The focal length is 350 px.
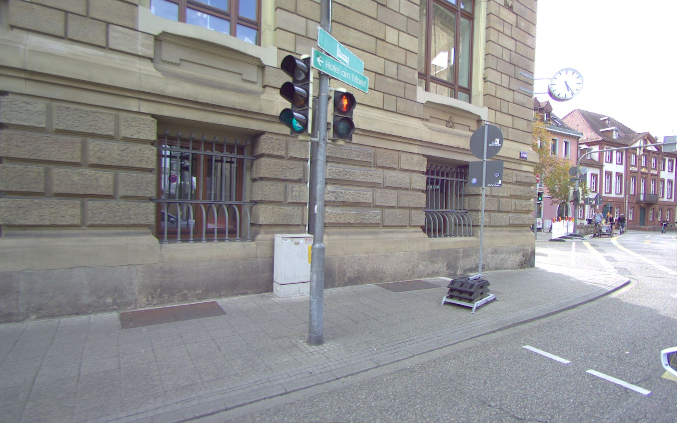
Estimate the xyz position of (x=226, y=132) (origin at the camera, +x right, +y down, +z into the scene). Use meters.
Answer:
(-2.02, -1.38, 6.10)

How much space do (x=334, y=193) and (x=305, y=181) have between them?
57cm

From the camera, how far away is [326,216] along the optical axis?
21.0 ft

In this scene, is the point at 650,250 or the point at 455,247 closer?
the point at 455,247

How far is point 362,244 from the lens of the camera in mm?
6814

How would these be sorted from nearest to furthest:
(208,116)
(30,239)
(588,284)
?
(30,239), (208,116), (588,284)

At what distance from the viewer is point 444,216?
8420 mm

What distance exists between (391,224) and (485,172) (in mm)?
2122

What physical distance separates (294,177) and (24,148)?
3.66m

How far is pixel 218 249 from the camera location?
5455mm

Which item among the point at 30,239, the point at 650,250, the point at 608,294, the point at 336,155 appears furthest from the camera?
the point at 650,250

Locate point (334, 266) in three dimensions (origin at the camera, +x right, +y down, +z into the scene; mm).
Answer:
(-131, 939, 6488)

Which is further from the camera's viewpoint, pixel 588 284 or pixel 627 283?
pixel 627 283

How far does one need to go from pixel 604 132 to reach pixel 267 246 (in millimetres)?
57277

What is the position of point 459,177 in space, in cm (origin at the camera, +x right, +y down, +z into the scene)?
(313, -93, 915)

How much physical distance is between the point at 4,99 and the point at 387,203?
5.97 m

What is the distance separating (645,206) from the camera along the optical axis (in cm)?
5042

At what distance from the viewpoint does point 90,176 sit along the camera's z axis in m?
4.57

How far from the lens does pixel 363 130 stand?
22.4ft

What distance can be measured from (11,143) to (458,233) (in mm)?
8338

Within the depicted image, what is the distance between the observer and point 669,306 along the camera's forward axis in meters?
6.09

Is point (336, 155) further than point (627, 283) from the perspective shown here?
No

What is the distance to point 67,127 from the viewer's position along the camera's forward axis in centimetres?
446
